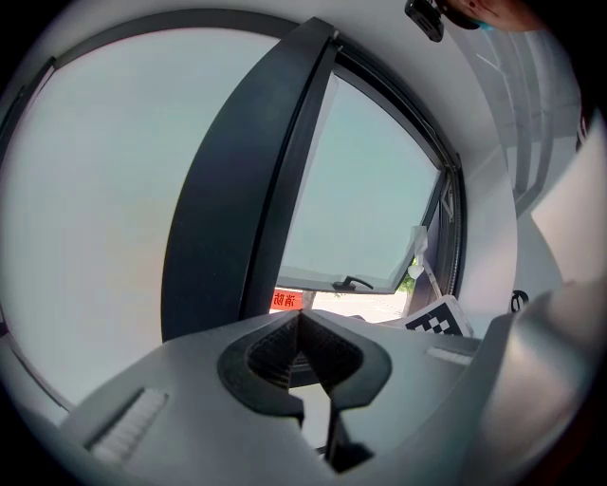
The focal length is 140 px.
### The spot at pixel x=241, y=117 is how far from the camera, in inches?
4.5 inches

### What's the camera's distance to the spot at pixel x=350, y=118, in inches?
15.3 inches

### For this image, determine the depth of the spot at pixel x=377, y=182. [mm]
501 millimeters

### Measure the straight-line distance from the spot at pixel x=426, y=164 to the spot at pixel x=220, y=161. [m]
0.904 meters

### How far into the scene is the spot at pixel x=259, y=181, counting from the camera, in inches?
5.0 inches

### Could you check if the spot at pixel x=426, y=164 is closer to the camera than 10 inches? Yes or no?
No

